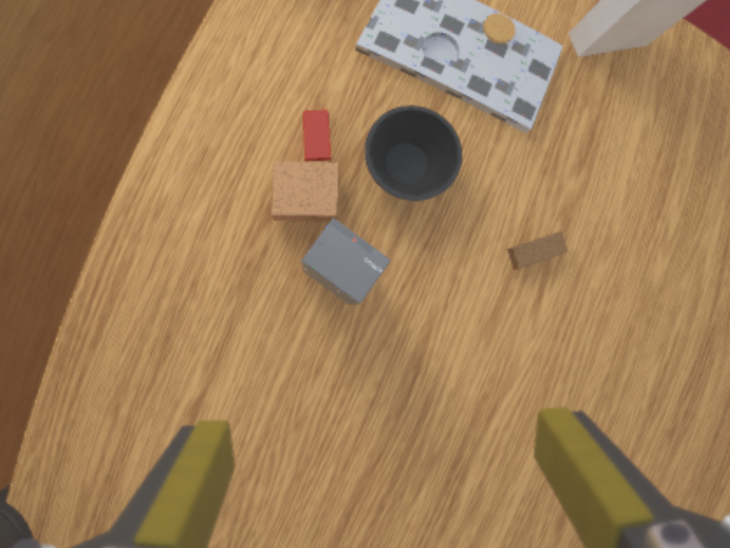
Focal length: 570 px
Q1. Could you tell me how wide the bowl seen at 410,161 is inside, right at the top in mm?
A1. approximately 85 mm

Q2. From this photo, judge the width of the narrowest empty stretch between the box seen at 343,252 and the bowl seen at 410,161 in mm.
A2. approximately 62 mm

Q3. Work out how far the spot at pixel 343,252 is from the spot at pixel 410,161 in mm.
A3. approximately 185 mm

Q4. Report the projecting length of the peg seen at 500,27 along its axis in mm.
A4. approximately 7 mm

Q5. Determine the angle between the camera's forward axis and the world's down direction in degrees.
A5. approximately 6°

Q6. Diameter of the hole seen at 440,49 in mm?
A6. approximately 41 mm

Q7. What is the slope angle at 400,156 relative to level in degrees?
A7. approximately 1°

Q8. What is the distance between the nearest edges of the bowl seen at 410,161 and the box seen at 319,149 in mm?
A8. approximately 40 mm

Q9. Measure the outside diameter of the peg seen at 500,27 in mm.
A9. approximately 36 mm

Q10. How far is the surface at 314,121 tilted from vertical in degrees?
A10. approximately 90°

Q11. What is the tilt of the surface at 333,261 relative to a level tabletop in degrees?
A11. approximately 0°

